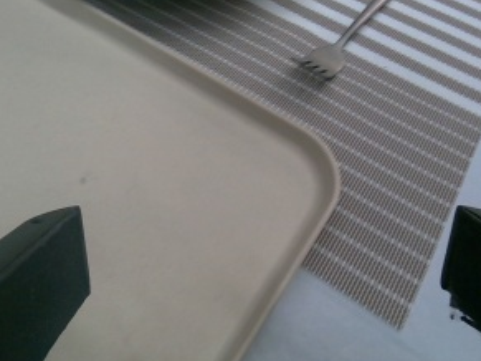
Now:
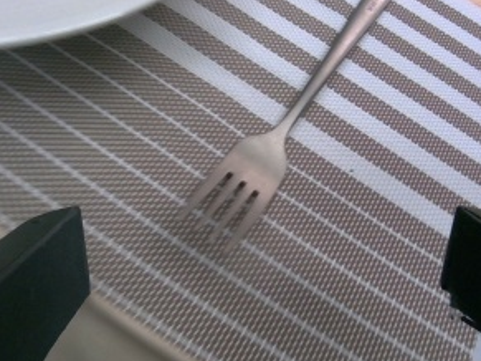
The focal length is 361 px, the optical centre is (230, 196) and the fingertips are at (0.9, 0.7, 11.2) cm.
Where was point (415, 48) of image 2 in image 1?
[427, 7]
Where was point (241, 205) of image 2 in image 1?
[317, 79]
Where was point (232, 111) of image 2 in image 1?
[308, 37]
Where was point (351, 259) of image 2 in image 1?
[387, 107]
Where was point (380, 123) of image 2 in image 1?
[404, 44]
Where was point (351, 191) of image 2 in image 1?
[385, 77]
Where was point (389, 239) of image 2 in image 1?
[411, 100]
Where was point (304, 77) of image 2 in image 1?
[351, 20]
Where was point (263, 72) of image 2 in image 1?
[326, 18]
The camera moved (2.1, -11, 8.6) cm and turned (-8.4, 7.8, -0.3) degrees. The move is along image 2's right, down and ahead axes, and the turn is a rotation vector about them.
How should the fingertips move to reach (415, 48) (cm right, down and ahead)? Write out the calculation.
Match in image 1: (427, 7)
Lens distortion: small
With the camera's turn undone = (427, 7) rotated by (8.4, -7.8, 0.3) degrees = (383, -50)
Disparity in y = -50 - 48 = -98 px
Pixels from centre = -50 - 196 = -246 px
Depth = (focal length * move down - pixels from centre * move ahead) / disparity = (361 * (-11) - (-246) * 8.6) / (-98) = (-3971 - (-2115.6)) / (-98) = -1855.4 / (-98) = 18.9 cm
Right of the camera = (x - centre x) * depth / focal length = (415 - 230) * 18.9 / 361 = 9.7 cm
Down from the camera = (y - centre y) * depth / focal length = (48 - 196) * 18.9 / 361 = -7.7 cm
From the fingertips = (right, down, depth) - fingertips = (9.7, -7.7, 18.9) - (0.9, 0.7, 11.2) = (8.8, -8.4, 7.7) cm
Would closing now pinch that exact spot? no
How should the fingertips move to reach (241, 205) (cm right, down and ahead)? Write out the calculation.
Match in image 1: (317, 79)
Lens distortion: small
With the camera's turn undone = (317, 79) rotated by (8.4, -7.8, 0.3) degrees = (271, 21)
Disparity in y = 21 - 205 = -184 px
Pixels from centre = 21 - 196 = -175 px
Depth = (focal length * move down - pixels from centre * move ahead) / disparity = (361 * (-11) - (-175) * 8.6) / (-184) = (-3971 - (-1505)) / (-184) = -2466 / (-184) = 13.4 cm
Right of the camera = (x - centre x) * depth / focal length = (241 - 230) * 13.4 / 361 = 0.4 cm
Down from the camera = (y - centre y) * depth / focal length = (205 - 196) * 13.4 / 361 = 0.3 cm
From the fingertips = (right, down, depth) - fingertips = (0.4, 0.3, 13.4) - (0.9, 0.7, 11.2) = (-0.5, -0.4, 2.2) cm
Would closing now pinch that exact spot? no
